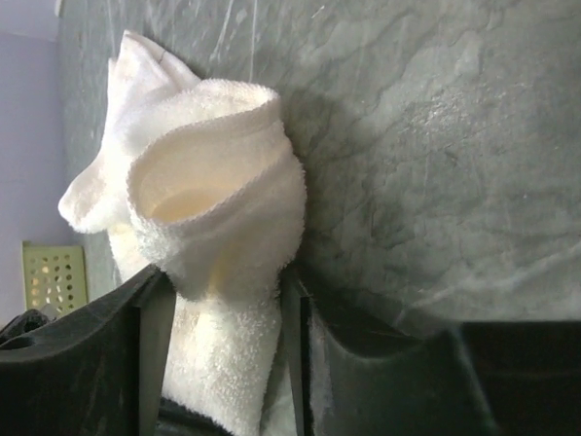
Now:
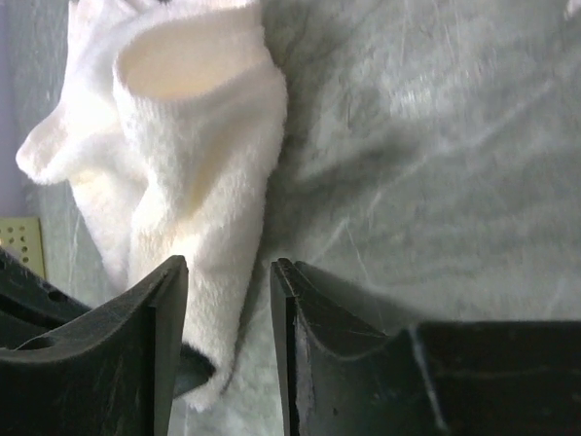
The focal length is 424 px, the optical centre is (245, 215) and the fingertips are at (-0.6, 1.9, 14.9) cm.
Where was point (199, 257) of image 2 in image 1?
[216, 345]
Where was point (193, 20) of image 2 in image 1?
[205, 126]
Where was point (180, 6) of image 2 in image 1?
[204, 95]
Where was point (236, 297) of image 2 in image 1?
[257, 381]
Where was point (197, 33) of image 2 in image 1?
[209, 137]
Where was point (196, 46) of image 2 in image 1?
[208, 148]
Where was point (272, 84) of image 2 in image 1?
[286, 184]
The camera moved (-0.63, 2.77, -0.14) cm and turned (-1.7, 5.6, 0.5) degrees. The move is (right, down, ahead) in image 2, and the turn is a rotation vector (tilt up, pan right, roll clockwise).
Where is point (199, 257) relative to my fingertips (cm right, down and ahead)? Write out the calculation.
Match in image 1: (216, 345)
Lens distortion: small
With the camera's turn undone = (216, 345) rotated by (1.7, -5.6, -0.5) degrees = (175, 333)
Shift in y = 333 - 257 = 76 px
Pixels from centre = 333 - 215 = 118 px
Depth = (focal length * move down - pixels from centre * move ahead) / shift = (424 * 2.77 - 118 * (-0.14)) / 76 = (1174.48 - (-16.52)) / 76 = 1191 / 76 = 15.7 cm
Right of the camera = (x - centre x) * depth / focal length = (199 - 245) * 15.7 / 424 = -1.7 cm
Down from the camera = (y - centre y) * depth / focal length = (257 - 215) * 15.7 / 424 = 1.6 cm
From the fingertips = (right, down, depth) - fingertips = (-1.7, 1.6, 15.7) - (-0.6, 1.9, 14.9) = (-1.1, -0.3, 0.8) cm
Between the fingers? maybe
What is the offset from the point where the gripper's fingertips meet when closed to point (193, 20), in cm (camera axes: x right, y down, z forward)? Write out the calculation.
Match in image 1: (205, 126)
Lens distortion: small
With the camera's turn undone = (205, 126) rotated by (1.7, -5.6, -0.5) degrees = (161, 112)
Shift in y = 112 - 20 = 92 px
Pixels from centre = 112 - 215 = -103 px
Depth = (focal length * move down - pixels from centre * move ahead) / shift = (424 * 2.77 - (-103) * (-0.14)) / 92 = (1174.48 - 14.42) / 92 = 1160.06 / 92 = 12.6 cm
Right of the camera = (x - centre x) * depth / focal length = (193 - 245) * 12.6 / 424 = -1.5 cm
Down from the camera = (y - centre y) * depth / focal length = (20 - 215) * 12.6 / 424 = -5.8 cm
From the fingertips = (right, down, depth) - fingertips = (-1.5, -5.8, 12.6) - (-0.6, 1.9, 14.9) = (-0.9, -7.7, -2.3) cm
Between the fingers? no
